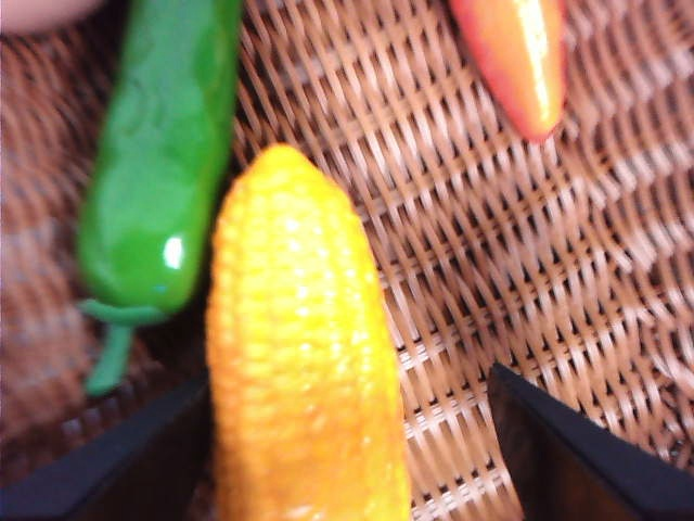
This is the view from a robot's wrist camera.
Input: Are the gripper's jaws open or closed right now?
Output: Open
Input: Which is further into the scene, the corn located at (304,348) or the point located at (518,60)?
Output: point located at (518,60)
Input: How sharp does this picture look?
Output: Somewhat blurry and soft
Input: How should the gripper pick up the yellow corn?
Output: Close the jaws gently across its narrow sides so it doesn't slip.
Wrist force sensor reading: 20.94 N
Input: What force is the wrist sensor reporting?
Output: 20.94 N
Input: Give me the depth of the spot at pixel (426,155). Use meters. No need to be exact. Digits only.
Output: 0.15
